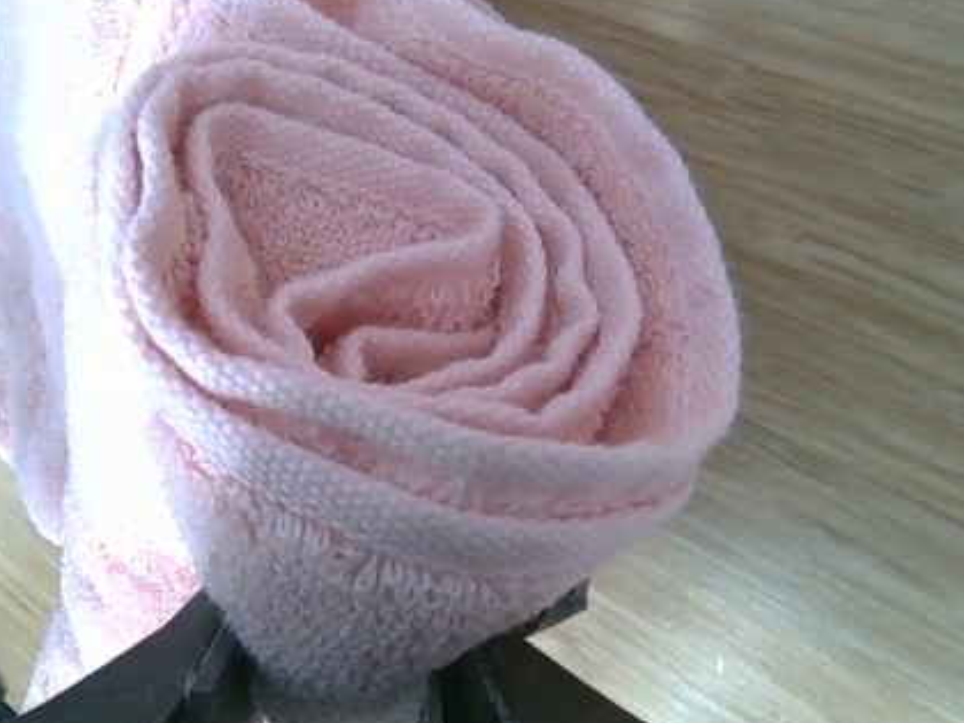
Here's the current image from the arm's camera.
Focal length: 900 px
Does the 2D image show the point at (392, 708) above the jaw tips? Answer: no
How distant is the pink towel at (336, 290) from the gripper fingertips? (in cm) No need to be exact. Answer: 6 cm
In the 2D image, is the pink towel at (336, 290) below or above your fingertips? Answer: above
